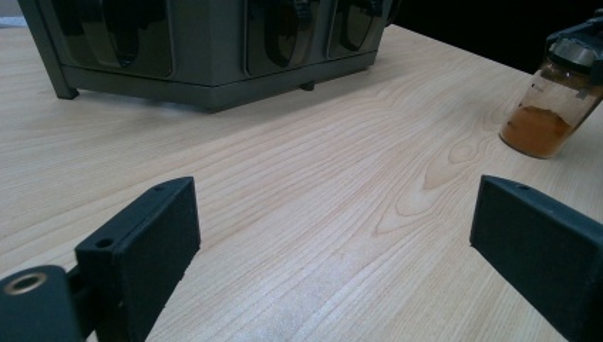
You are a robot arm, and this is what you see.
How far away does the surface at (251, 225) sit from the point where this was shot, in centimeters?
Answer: I'd say 20.8 cm.
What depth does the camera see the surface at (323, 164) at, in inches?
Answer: Somewhere near 10.7 in.
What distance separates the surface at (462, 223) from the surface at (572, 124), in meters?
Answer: About 0.178 m apart.
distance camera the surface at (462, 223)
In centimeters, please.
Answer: Roughly 23.7 cm.
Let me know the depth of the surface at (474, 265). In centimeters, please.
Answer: About 20.6 cm.
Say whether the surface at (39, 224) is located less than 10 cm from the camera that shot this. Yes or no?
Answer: no
